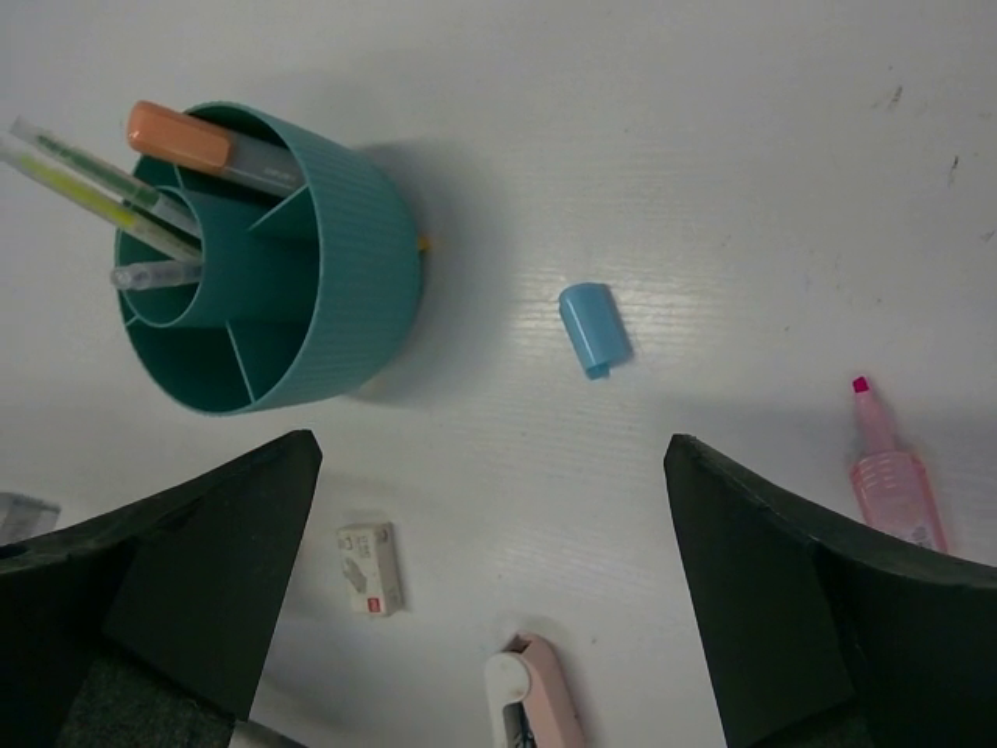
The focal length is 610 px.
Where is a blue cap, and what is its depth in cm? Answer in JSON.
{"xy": [589, 315], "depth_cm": 28.8}
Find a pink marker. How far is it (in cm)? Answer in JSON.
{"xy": [891, 486], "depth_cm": 24.2}
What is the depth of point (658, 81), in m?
0.283
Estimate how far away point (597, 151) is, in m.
0.298
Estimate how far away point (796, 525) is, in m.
0.087
